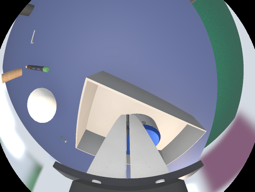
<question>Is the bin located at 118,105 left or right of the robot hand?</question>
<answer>left</answer>
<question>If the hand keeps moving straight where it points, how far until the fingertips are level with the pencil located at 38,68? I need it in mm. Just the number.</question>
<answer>8</answer>
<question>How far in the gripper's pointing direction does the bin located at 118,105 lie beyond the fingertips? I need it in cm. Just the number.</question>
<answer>2.2</answer>
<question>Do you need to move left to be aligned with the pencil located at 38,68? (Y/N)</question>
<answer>Y</answer>
